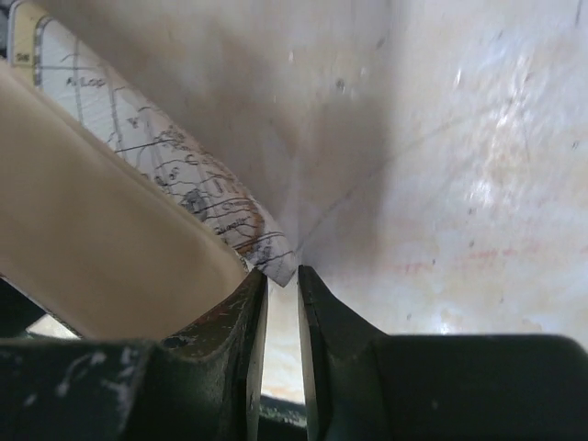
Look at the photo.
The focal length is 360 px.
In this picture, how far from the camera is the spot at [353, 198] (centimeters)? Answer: ~13.2 cm
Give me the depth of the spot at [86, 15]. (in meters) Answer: ~0.130 m
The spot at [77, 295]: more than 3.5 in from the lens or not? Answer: yes
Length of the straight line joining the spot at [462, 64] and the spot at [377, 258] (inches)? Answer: ~2.8 in
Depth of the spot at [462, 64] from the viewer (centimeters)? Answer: ~10.6 cm
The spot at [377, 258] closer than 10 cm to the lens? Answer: no
